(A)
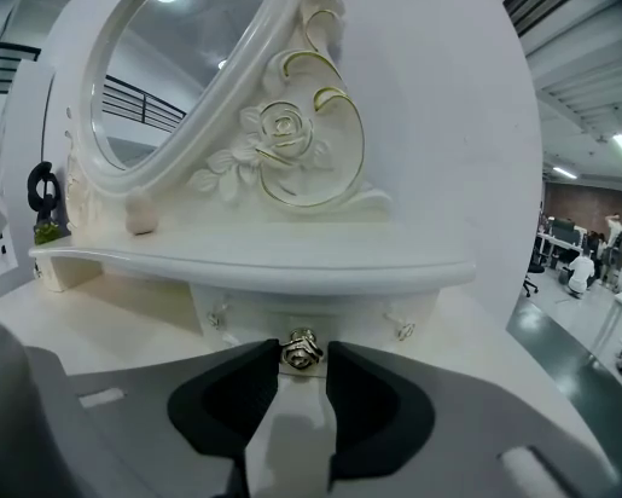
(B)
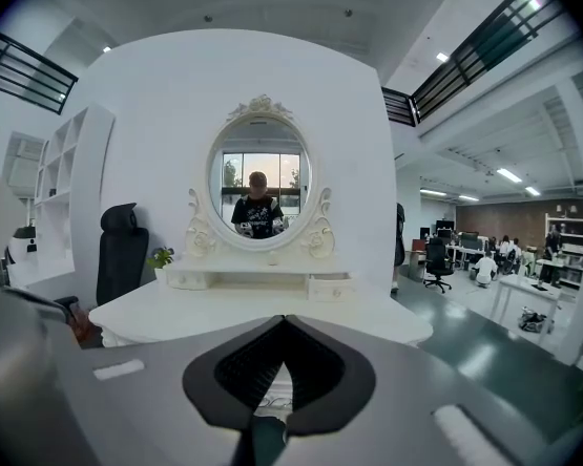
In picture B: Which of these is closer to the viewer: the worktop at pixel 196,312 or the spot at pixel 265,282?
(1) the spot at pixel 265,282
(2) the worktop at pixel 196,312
(2) the worktop at pixel 196,312
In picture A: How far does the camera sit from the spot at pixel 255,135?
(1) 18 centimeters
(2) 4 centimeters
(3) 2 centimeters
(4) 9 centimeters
(1) 18 centimeters
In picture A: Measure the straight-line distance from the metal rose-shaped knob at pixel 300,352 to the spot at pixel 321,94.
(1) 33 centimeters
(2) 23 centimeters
(2) 23 centimeters
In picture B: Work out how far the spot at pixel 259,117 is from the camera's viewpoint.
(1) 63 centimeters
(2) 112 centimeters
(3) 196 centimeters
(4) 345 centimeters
(1) 63 centimeters
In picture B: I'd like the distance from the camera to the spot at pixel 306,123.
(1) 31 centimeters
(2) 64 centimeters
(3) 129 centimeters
(2) 64 centimeters
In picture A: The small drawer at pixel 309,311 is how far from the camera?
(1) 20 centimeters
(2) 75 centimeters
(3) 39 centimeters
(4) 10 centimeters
(4) 10 centimeters
